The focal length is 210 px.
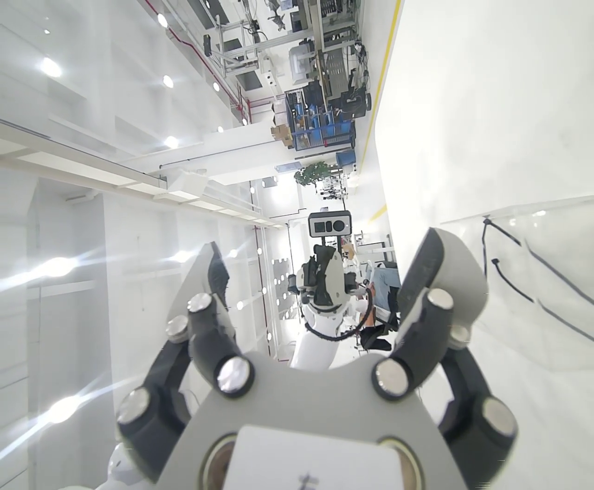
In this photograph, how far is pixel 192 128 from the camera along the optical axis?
5283 millimetres

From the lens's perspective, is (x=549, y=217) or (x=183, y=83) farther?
(x=183, y=83)

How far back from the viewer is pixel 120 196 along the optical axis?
4169mm

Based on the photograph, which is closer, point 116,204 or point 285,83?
point 116,204

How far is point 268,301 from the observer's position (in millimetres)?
6814

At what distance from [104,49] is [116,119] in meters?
1.12

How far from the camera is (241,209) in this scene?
20.558 feet

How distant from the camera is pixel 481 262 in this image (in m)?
0.21

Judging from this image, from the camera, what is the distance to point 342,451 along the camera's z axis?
0.146 feet

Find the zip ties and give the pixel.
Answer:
[503,233]

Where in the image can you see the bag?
(566, 232)

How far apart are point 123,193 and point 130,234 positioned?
83.5cm

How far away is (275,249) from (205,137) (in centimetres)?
387.8

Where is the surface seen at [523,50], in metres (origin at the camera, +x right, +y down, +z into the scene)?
(0.141, -0.121, 0.139)

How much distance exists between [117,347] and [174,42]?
6.45 m

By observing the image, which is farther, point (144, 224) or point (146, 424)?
point (144, 224)

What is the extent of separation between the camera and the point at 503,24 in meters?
0.15

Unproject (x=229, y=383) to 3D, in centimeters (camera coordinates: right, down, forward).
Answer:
(-2.3, 4.2, 5.6)

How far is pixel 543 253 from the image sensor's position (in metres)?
0.14
